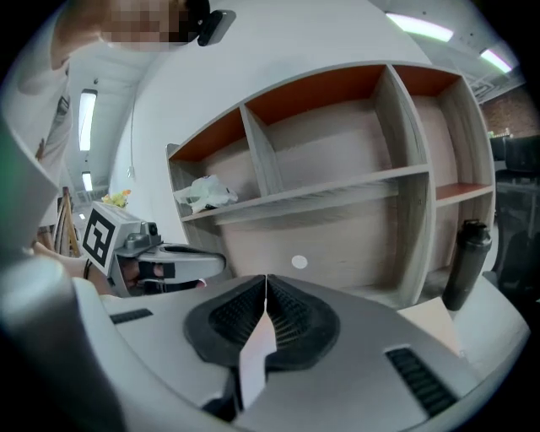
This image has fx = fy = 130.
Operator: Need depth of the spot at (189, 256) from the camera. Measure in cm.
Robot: 14
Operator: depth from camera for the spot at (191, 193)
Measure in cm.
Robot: 33
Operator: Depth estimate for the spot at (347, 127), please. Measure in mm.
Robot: 260
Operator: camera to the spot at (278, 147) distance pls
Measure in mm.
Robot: 339
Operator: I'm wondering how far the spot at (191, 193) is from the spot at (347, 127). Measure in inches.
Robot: 18
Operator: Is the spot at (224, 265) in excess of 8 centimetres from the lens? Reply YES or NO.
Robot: YES
